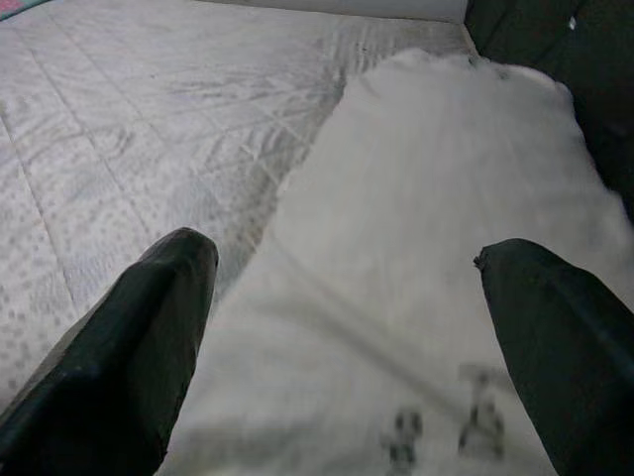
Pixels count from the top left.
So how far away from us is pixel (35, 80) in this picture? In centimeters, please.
78.7 cm

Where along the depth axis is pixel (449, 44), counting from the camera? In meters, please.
1.045 m

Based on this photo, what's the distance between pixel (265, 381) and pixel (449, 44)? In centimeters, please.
105.3 cm

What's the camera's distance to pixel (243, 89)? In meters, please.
0.802 m

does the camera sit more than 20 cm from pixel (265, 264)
Yes

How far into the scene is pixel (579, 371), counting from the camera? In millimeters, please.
67 mm

